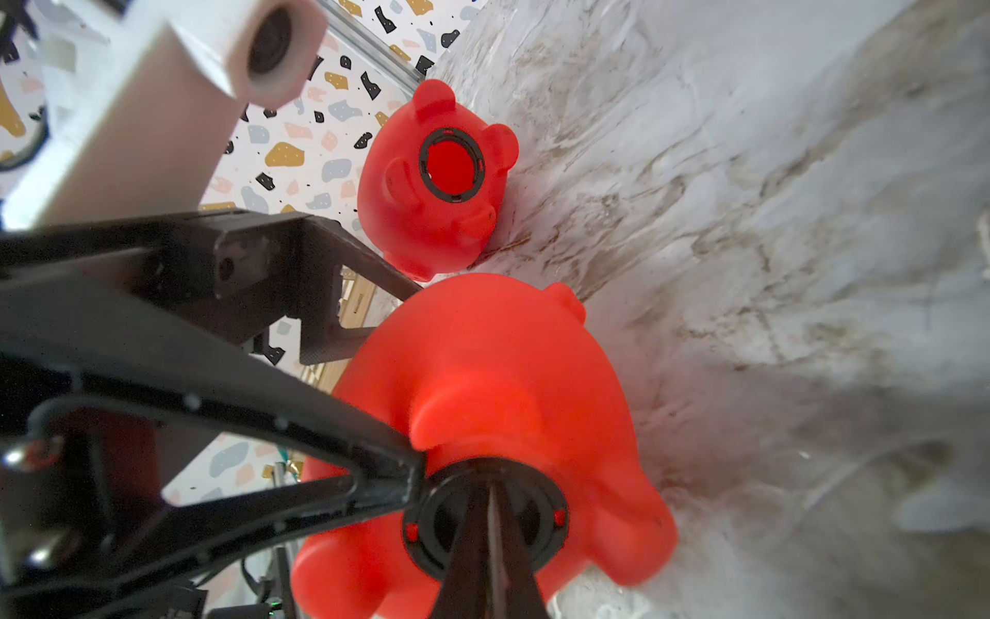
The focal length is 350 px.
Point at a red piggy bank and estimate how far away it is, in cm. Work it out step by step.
Location: (441, 158)
Edge pixels: (372, 142), (494, 226)
Size in pixels = √((494 − 372)² + (226 − 142)²) = 148 px
True size ≈ 9.2 cm
Distance = focal length × true size / size in pixels = 350 × 9.2 / 148 = 21.8 cm
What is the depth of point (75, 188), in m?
0.081
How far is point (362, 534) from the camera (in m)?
0.086
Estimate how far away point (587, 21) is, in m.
0.265
